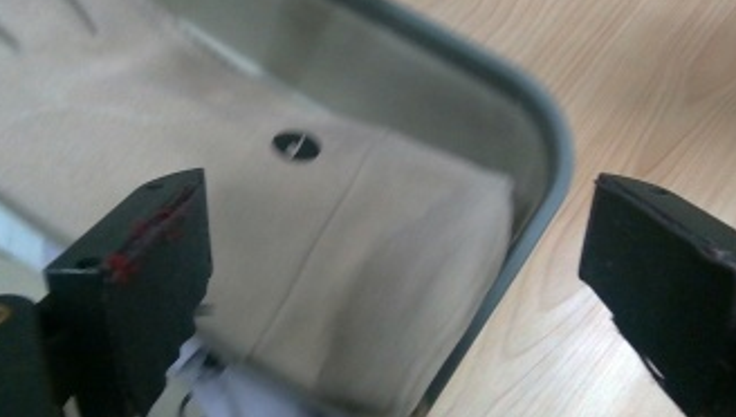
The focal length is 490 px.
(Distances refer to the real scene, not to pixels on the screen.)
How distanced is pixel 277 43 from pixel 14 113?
0.136 m

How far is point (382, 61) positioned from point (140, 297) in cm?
14.9

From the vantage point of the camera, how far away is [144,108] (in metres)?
0.132

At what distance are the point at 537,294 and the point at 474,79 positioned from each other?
10.6 centimetres

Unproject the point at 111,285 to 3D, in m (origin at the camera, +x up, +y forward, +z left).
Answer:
(-0.010, 0.063, 0.034)

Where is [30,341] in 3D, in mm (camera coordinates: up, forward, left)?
(-16, 58, 41)

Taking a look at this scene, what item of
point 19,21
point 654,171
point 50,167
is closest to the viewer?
point 50,167

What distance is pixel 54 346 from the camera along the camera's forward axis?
0.063m

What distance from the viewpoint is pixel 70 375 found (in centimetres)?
6.6

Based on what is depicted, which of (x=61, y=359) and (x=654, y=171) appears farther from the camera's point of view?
(x=654, y=171)

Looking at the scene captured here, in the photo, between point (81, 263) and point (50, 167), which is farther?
point (50, 167)

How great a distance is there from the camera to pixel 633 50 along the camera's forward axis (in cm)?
27.8

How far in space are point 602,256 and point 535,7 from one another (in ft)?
0.793

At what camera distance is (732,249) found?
7.1cm

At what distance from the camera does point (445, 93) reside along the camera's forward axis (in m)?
0.185

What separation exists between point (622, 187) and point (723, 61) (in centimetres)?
25.3

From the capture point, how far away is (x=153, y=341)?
74mm

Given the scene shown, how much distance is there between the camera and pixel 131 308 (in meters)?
0.068

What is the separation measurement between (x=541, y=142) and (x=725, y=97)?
0.178 metres

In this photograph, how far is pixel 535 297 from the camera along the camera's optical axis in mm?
223

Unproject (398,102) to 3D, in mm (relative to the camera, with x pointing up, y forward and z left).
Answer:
(46, 208, -13)

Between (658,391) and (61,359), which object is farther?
(658,391)

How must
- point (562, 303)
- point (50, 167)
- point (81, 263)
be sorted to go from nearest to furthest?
point (81, 263) → point (50, 167) → point (562, 303)
